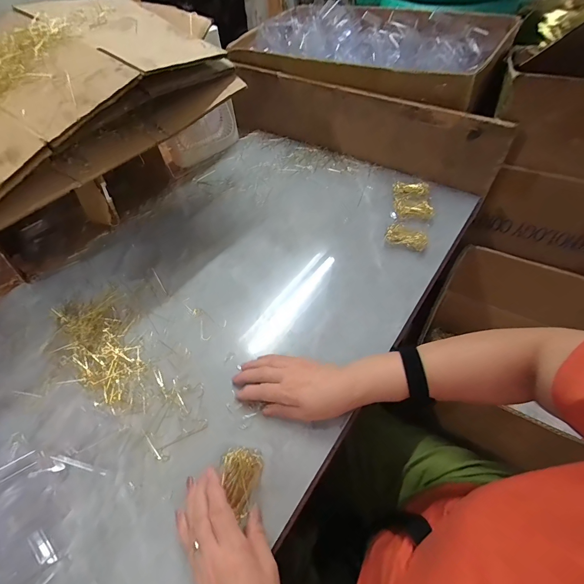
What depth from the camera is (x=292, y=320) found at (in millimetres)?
502

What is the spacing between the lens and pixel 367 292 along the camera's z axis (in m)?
0.525

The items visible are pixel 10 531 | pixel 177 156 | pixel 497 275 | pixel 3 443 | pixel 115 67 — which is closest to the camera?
pixel 10 531

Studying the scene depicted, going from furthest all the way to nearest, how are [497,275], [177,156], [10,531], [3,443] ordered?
[177,156]
[497,275]
[3,443]
[10,531]

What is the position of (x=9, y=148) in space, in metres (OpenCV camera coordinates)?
(-0.355, -0.180, 0.406)

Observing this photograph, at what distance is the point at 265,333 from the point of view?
493mm

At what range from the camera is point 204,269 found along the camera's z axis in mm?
585

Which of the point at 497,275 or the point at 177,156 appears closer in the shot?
the point at 497,275

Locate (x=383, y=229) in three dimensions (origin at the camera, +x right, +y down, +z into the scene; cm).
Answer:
(17.7, -12.2, 63.1)

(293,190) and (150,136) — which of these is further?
(293,190)

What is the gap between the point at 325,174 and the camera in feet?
2.516

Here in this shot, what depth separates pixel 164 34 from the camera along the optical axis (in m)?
0.575

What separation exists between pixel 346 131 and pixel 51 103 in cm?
61.4

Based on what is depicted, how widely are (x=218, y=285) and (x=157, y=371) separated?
169 millimetres

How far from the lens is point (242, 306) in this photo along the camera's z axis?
525 millimetres

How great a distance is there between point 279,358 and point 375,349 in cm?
13.9

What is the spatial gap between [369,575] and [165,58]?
771 millimetres

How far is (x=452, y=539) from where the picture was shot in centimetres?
27.2

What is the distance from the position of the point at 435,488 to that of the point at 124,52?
0.793m

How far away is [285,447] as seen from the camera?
1.290 feet

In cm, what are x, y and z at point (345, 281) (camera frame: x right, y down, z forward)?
(8.9, -1.8, 53.4)

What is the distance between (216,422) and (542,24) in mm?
1849

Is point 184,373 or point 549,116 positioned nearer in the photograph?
point 184,373
